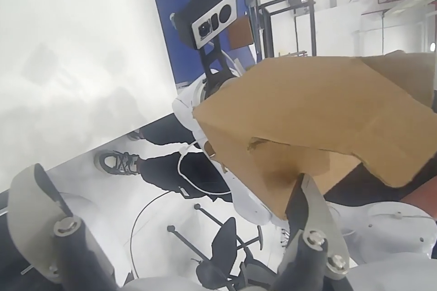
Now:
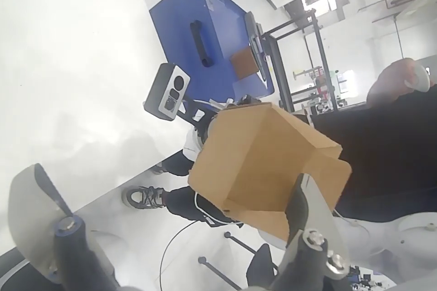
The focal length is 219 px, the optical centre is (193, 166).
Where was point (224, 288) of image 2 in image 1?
[189, 255]
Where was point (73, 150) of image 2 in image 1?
[48, 102]
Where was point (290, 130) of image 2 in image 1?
moved
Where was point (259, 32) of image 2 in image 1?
[256, 2]
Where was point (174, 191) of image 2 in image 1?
[150, 159]
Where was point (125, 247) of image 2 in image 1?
[97, 211]
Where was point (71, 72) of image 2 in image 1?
[51, 9]
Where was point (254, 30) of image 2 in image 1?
out of view
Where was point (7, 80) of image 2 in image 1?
out of view
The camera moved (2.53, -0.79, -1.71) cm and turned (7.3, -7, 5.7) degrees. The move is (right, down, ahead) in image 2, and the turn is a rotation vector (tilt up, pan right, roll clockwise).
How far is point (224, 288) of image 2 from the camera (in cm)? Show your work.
Same point in image 1: (189, 255)
Lens distortion: small
Without the rotation = (189, 255) rotated by (-7.3, 7, -5.7) degrees = (227, 289)
Parallax in x = 227 − 224 = 3 px, too small to triangulate
Depth ≈ 188.7 cm
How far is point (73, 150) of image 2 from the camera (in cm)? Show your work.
Same point in image 1: (48, 102)
Lens distortion: too large to triangulate
Depth ≈ 40.2 cm
